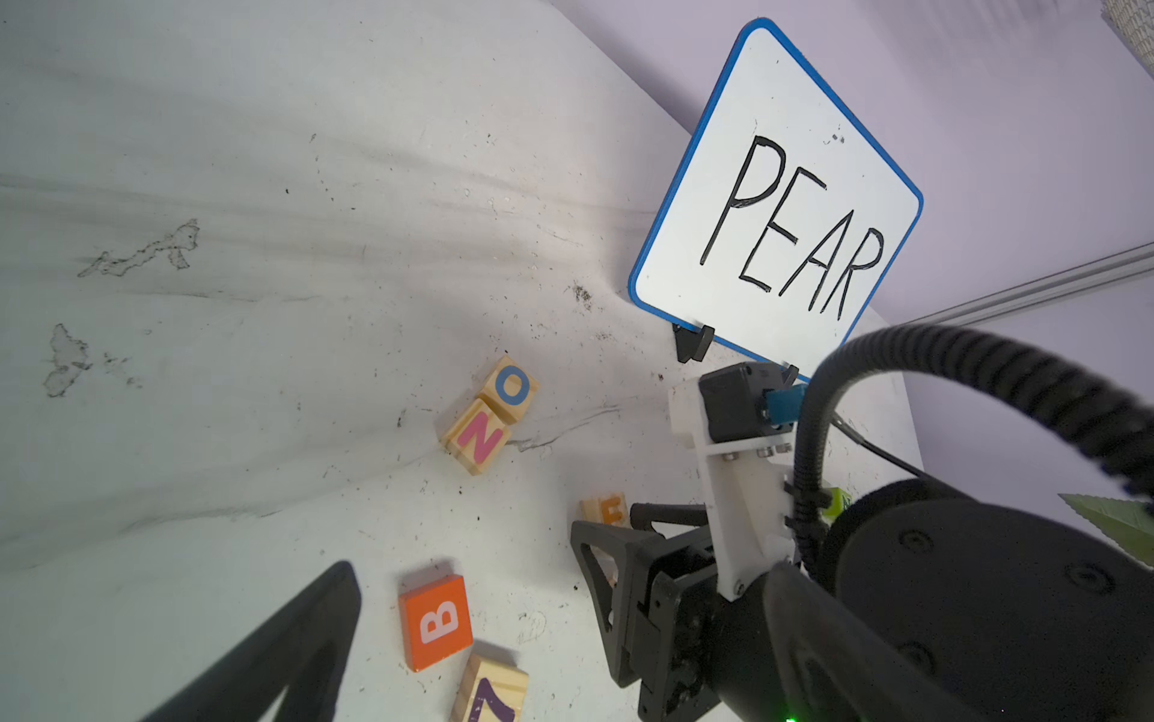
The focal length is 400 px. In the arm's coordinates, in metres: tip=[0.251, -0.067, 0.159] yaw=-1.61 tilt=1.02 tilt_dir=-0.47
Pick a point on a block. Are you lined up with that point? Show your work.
Block: pixel (434, 607)
Where the gripper would land if it went straight down: (407, 565)
Error right in the picture ~ 0.012 m
Error up in the picture ~ -0.018 m
Picture right, in the arm's axes = (cos(yaw), sin(yaw)) = (cos(-1.61), sin(-1.61)) = (-0.039, -0.999)
Picture up, in the arm's axes = (-sin(yaw), cos(yaw)) = (0.999, -0.039)
Move = error right * picture right + error up * picture up = 0.012 * (-0.039, -0.999) + (-0.018) * (0.999, -0.039) = (-0.018, -0.011) m
New position = tip + move = (0.251, -0.067) + (-0.018, -0.011) = (0.233, -0.078) m
Length of the move = sqrt((-0.018)**2 + (-0.011)**2) = 0.021 m
Lined up (within 0.02 m)? 0.021 >= 0.02, so no
